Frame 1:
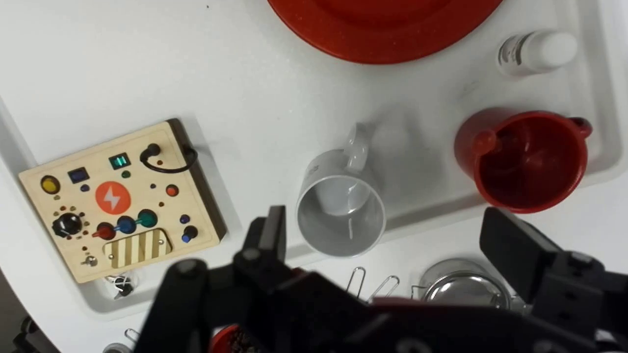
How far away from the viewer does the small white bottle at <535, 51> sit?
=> 12 in.
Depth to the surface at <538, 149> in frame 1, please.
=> 14 in.
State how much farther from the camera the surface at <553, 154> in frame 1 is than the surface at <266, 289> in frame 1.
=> 9 in.
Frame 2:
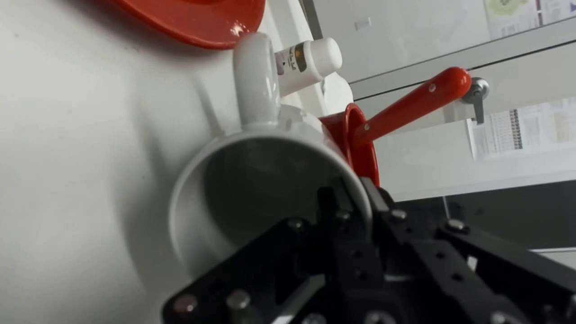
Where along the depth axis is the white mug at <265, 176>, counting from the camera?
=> 8 in.
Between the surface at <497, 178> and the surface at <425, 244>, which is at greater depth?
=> The surface at <497, 178>.
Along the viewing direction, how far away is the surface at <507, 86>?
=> 86 in.
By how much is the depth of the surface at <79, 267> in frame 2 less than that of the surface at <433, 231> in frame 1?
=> 11 in.
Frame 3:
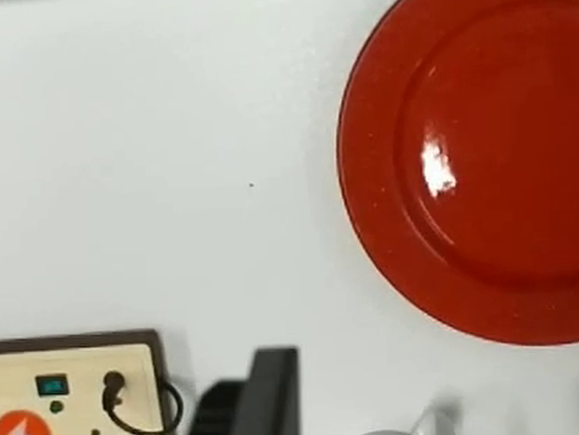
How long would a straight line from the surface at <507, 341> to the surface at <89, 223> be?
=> 11 in.
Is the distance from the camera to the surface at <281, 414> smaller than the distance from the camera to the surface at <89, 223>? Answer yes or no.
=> Yes.
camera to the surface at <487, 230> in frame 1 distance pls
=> 6 in.
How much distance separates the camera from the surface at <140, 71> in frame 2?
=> 7 in.
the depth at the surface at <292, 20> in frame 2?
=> 14 in.
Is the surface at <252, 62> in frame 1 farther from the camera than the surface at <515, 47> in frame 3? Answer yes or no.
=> No.
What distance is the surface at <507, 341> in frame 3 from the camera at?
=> 26 in.
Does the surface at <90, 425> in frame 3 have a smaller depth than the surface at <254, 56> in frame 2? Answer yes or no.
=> No.
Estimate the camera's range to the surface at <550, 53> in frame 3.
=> 24 in.
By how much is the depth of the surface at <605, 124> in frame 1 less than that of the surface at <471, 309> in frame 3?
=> 12 in.
